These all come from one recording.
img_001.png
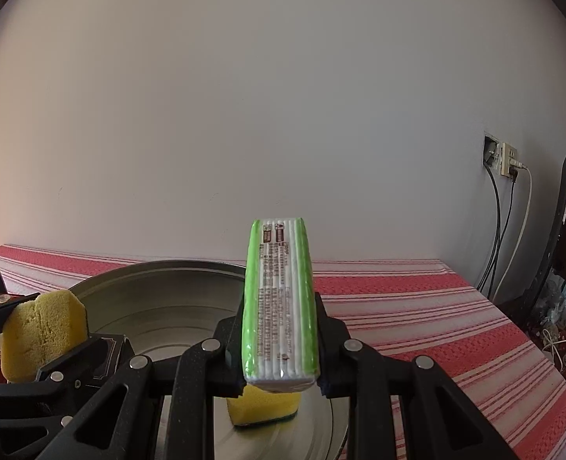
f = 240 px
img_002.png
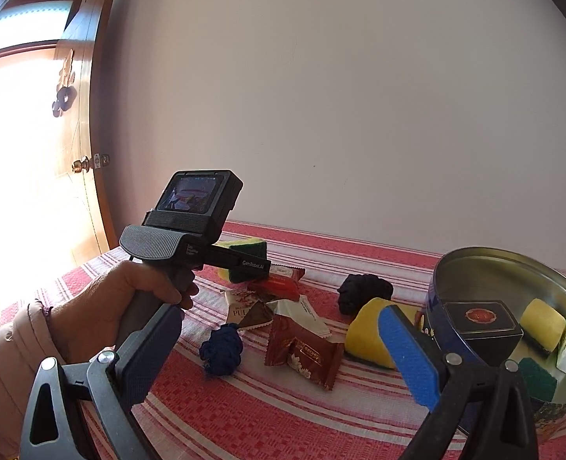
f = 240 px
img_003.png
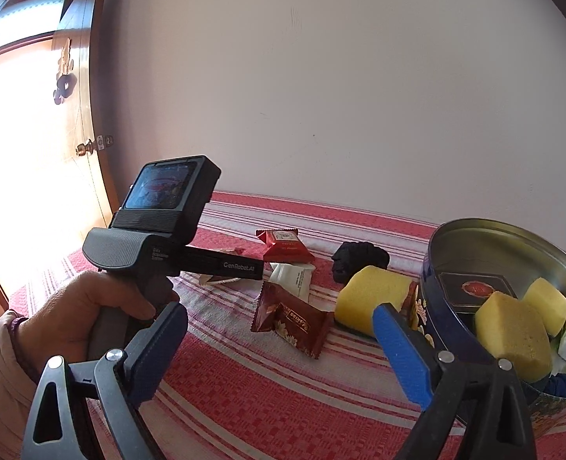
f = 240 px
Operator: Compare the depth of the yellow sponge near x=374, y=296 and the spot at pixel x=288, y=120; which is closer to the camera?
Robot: the yellow sponge near x=374, y=296
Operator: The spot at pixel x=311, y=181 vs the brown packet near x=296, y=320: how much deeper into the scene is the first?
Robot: approx. 30.4 cm
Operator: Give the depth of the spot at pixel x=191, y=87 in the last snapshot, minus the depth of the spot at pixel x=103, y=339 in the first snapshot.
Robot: 39.1 cm
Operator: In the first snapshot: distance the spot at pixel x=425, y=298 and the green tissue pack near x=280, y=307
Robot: approx. 33.7 cm
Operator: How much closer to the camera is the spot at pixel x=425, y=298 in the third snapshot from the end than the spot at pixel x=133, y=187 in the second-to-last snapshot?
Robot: 44.2 cm
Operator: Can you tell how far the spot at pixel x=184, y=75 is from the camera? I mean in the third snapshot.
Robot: approx. 51.5 cm
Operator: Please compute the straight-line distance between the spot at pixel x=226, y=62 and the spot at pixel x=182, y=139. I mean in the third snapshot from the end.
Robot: approx. 14.3 cm
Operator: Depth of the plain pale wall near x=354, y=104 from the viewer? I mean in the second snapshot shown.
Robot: approx. 38.2 cm
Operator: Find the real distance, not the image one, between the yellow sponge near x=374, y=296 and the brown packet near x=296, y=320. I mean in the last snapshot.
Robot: approx. 6.5 cm
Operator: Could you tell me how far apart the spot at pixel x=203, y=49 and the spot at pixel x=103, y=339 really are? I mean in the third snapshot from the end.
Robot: approx. 40.4 cm
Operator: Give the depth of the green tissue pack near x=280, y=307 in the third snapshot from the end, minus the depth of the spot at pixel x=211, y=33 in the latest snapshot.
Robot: -34.4 cm
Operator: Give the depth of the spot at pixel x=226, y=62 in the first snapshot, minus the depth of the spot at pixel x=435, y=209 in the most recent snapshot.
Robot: -7.9 cm
